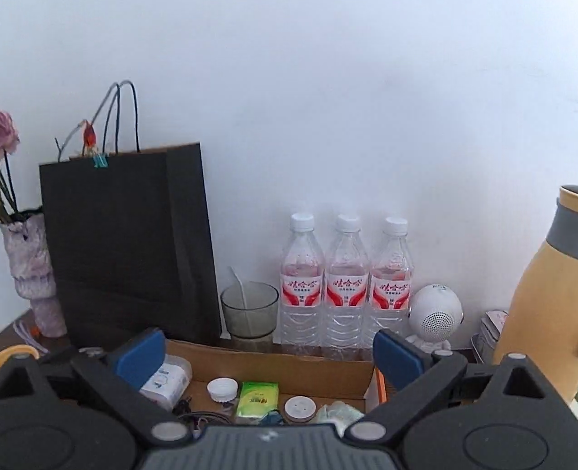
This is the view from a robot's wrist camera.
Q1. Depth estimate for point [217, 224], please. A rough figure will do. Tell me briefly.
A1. Around 51 cm.

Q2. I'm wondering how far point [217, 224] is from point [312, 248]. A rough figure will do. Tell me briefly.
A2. About 15 cm.

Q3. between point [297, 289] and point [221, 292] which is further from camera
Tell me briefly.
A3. I think point [221, 292].

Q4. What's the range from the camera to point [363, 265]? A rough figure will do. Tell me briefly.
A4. Looks like 45 cm.

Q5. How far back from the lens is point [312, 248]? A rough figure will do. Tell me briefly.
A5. I'd say 46 cm.

